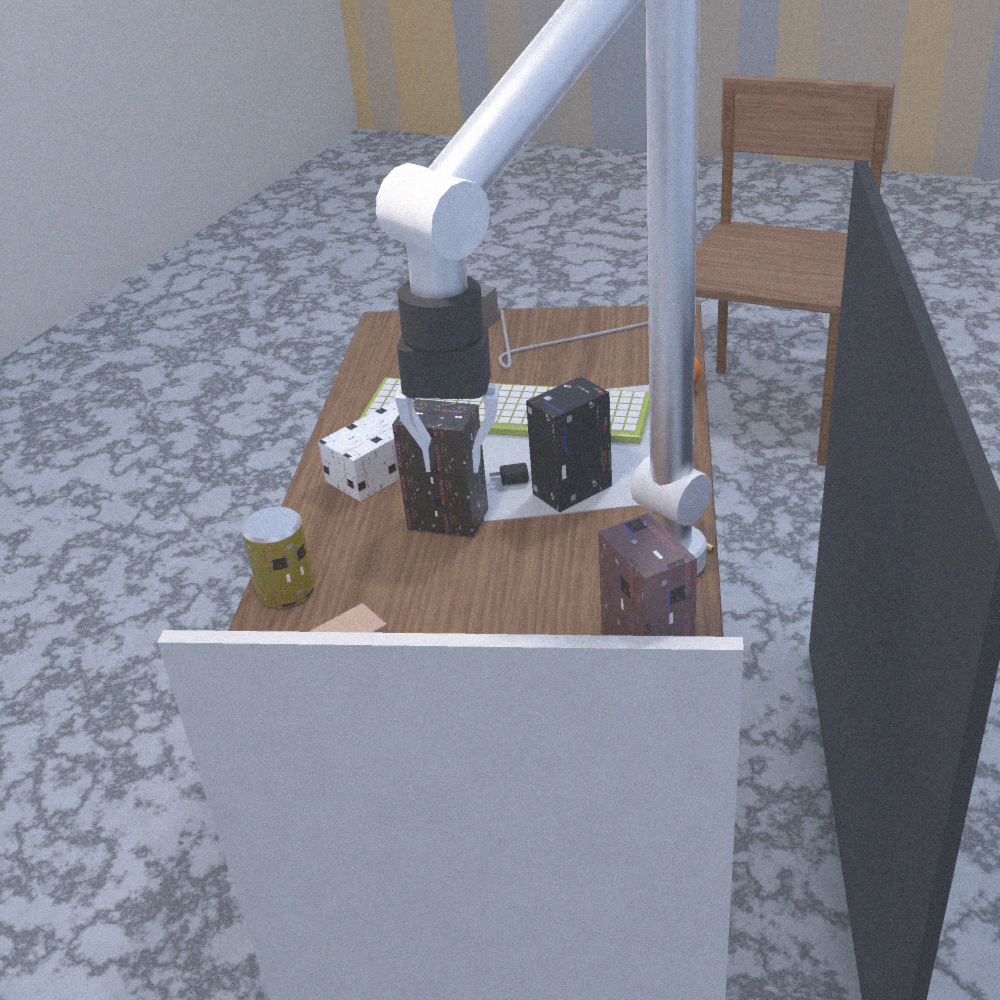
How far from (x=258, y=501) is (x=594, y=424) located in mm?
1748

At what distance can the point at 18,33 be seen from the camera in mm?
3799

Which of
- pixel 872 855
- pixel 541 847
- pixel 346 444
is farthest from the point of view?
pixel 872 855

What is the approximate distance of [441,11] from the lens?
16.933 feet

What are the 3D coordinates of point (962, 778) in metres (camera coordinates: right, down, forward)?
(0.498, 0.300, 1.314)

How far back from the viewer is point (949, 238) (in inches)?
165.01

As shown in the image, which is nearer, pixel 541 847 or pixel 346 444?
pixel 541 847

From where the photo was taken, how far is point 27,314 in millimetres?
4045

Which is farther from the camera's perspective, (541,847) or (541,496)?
(541,496)

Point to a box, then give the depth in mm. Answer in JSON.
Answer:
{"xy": [570, 443], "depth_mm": 1605}

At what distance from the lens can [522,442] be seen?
1.805 metres

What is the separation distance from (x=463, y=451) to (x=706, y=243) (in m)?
1.858

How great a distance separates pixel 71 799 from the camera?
7.830ft

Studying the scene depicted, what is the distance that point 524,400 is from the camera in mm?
1871

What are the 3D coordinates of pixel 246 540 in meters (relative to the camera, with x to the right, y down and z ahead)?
(-0.308, 0.049, 1.483)

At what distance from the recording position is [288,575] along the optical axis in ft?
4.930

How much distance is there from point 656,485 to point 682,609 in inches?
8.20

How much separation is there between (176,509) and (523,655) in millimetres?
2105
